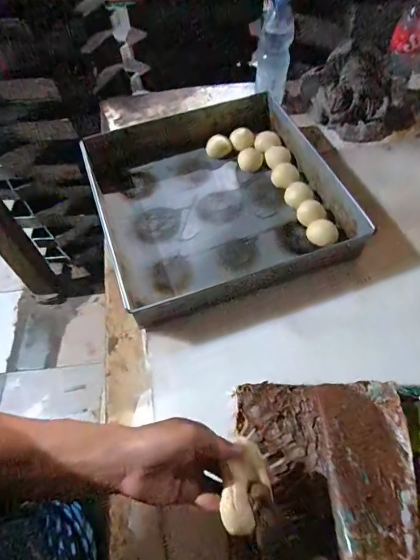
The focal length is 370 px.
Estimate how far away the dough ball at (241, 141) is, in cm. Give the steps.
Edges: (231, 143), (253, 134)
Physical size ~ 5.2 cm
Size in pixels = sqrt((253 - 231)**2 + (143 - 134)**2) = 24 px
Distance from the camera = focal length * physical size / size in pixels = 370 * 5.2 / 24 = 80.2 cm
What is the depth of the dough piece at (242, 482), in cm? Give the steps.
Edges: (251, 440), (238, 536)
Physical size ~ 9.6 cm
Size in pixels = sqrt((251 - 238)**2 + (536 - 440)**2) = 97 px
Distance from the camera = focal length * physical size / size in pixels = 370 * 9.6 / 97 = 36.6 cm
